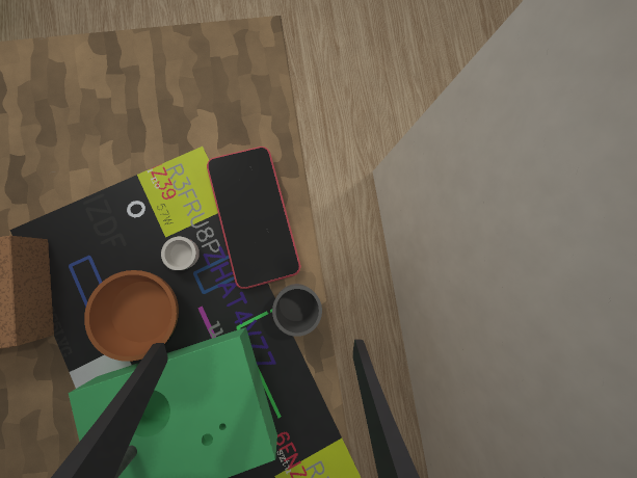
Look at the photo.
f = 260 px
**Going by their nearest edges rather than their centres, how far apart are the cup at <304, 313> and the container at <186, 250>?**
96 mm

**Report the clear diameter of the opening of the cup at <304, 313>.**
41 mm

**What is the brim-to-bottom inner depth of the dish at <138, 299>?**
20 mm

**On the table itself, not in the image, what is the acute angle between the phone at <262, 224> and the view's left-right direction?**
74°

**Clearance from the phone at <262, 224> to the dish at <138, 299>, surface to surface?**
60 mm

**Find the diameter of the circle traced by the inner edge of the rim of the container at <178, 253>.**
29 mm

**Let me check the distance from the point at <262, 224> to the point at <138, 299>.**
153 mm

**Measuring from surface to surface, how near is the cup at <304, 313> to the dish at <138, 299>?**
97 mm

